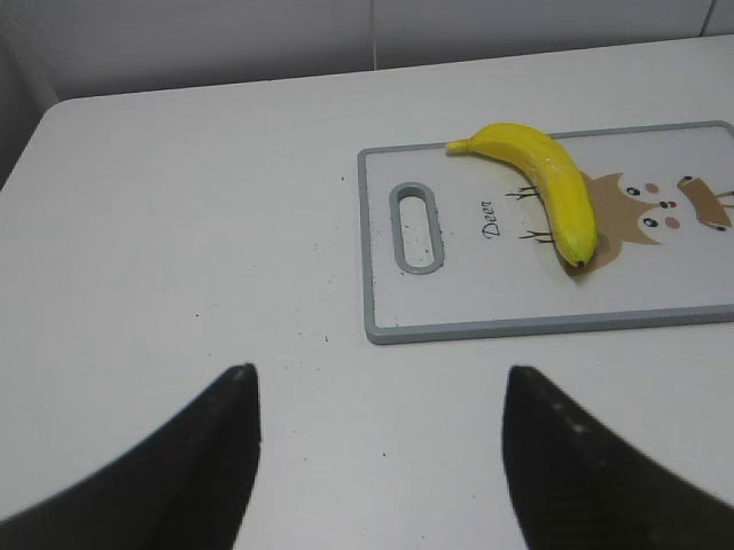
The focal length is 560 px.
(1) Give an estimate of the distance between the surface at <334, 20> and the surface at <473, 430>. Tell me briefly.
Solution: Approximately 493 millimetres.
(2) Compute the depth of the surface at <473, 430> in camera coordinates. Tell me briefly.
Solution: Its depth is about 364 millimetres.
(3) Camera-to-surface at <334, 20> range? Tell me briefly.
Solution: It's 651 millimetres away.
(4) What depth would a depth sensor at the camera report for the surface at <112, 45>? Tell me briefly.
Solution: 662 millimetres or so.
(5) does the surface at <43, 510> sit closer to the lens than the surface at <385, 386> does
Solution: Yes.
(6) Where along the depth axis is the surface at <62, 141>, counting from the camera? Tell me briefly.
Solution: Maybe 610 millimetres.
